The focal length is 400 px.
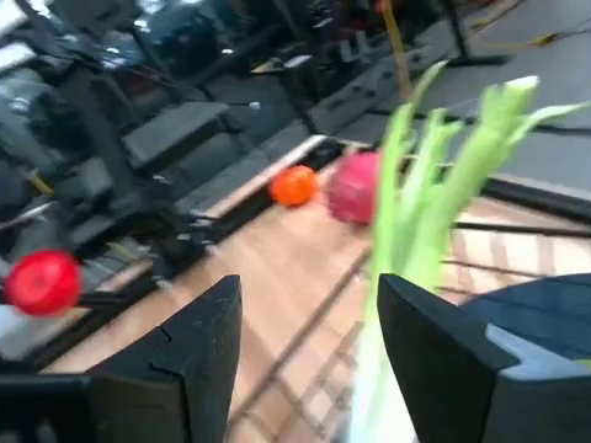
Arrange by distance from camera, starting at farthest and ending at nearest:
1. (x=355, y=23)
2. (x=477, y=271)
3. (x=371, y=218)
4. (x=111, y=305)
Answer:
1. (x=355, y=23)
2. (x=111, y=305)
3. (x=371, y=218)
4. (x=477, y=271)

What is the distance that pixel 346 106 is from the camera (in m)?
3.676

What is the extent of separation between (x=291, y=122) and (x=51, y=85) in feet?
11.072

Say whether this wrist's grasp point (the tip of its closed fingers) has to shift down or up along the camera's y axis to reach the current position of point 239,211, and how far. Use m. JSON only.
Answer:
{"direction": "up", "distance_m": 0.039}

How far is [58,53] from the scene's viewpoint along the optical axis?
23.09 inches

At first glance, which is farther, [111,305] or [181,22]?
[181,22]

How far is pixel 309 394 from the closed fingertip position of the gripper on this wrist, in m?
0.315

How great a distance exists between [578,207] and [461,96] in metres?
2.677

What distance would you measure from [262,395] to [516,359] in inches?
15.37

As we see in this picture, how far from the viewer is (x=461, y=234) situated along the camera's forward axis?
464 millimetres

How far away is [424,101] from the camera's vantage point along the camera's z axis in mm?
3004

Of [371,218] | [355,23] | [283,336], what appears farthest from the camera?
[355,23]

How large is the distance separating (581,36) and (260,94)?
2.405m

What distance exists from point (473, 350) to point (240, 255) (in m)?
0.609

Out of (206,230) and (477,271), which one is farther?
(206,230)

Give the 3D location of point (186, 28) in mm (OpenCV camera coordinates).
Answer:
(-905, -1595, 3239)

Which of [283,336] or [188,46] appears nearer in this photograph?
[283,336]

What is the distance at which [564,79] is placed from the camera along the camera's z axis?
2341 millimetres

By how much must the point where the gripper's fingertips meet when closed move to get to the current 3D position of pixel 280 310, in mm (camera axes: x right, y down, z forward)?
(-26, 95, 395)

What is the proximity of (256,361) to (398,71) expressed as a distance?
144.82 inches

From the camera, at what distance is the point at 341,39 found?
2.335 meters

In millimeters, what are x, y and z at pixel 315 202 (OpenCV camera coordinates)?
(34, -33, 687)

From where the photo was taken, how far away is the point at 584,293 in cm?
34.1

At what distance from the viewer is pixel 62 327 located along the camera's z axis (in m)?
0.729

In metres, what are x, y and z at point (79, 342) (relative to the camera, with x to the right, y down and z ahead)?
(-0.382, 0.214, 0.682)

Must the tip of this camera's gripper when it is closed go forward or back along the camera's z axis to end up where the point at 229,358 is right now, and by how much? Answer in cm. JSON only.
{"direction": "back", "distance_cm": 2.4}

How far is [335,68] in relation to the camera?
144.07 inches
